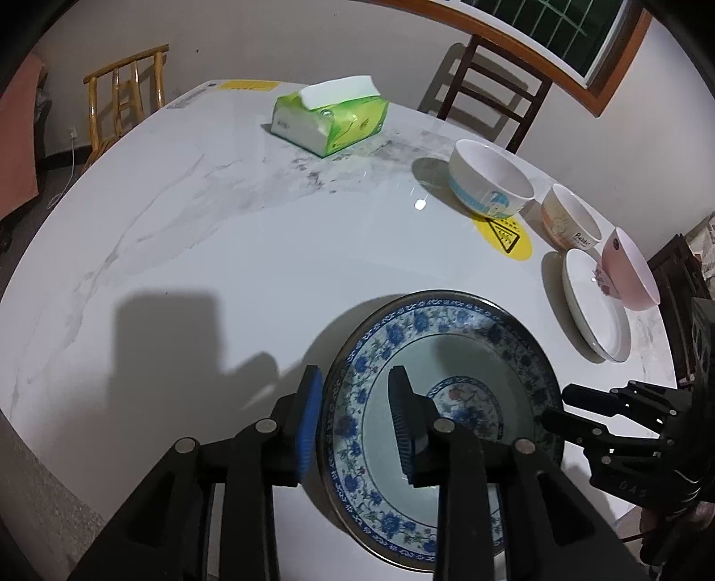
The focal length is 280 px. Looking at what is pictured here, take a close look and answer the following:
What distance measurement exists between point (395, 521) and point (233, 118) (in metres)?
0.500

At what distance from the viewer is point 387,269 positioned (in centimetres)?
23.3

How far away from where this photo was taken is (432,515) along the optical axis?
0.132 m

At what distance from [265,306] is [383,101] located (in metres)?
0.320

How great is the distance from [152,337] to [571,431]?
0.303 m

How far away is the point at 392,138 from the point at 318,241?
9.91 inches

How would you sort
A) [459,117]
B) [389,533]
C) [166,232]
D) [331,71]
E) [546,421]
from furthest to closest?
1. [459,117]
2. [331,71]
3. [166,232]
4. [546,421]
5. [389,533]

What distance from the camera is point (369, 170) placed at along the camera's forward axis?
0.301 meters

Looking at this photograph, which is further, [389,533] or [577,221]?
[577,221]

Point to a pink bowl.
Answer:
[628, 273]

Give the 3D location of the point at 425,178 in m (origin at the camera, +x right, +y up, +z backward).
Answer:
(0.089, 0.162, -0.321)

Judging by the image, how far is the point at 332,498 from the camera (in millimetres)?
117

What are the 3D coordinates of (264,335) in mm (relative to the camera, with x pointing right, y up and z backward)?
(-63, -22, -183)

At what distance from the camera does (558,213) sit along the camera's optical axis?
0.954 ft

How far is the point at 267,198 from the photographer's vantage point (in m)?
0.245

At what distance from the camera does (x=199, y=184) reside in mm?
239

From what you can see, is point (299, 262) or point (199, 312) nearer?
point (199, 312)

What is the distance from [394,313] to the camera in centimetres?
18.2
